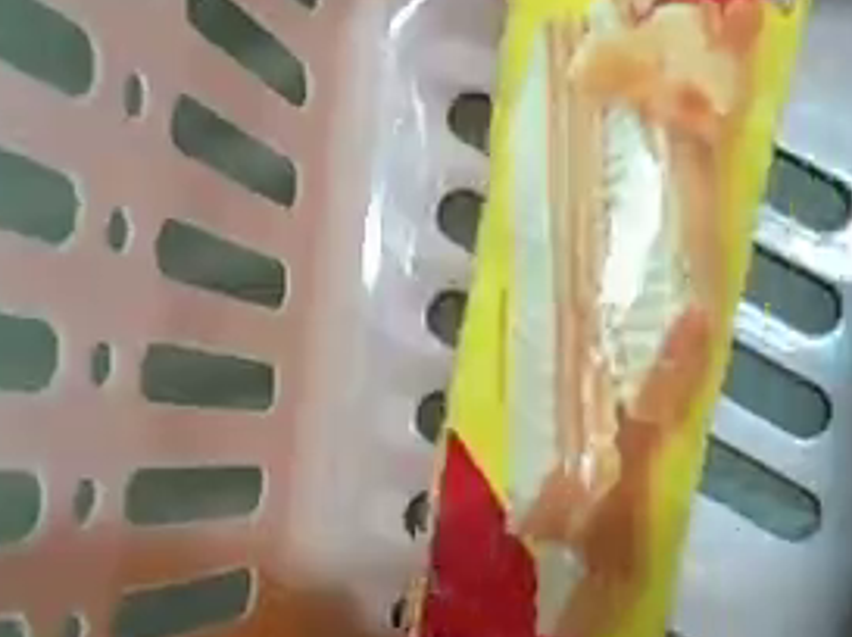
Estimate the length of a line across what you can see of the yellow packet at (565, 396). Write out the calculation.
True size: about 2.2 cm
Edges: (453, 378), (708, 421)
Apparent size = sqrt((708 - 453)^2 + (421 - 378)^2) = 259 px
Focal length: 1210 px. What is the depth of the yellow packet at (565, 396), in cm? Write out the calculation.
Depth = focal length * true size / apparent size = 1210 * 2.2 / 259 = 10.3 cm
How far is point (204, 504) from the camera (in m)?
0.178
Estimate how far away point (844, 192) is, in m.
0.211
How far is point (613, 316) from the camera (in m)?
0.100
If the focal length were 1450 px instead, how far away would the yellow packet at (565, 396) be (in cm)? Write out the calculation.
Depth = focal length * true size / apparent size = 1450 * 2.2 / 259 = 12.3 cm
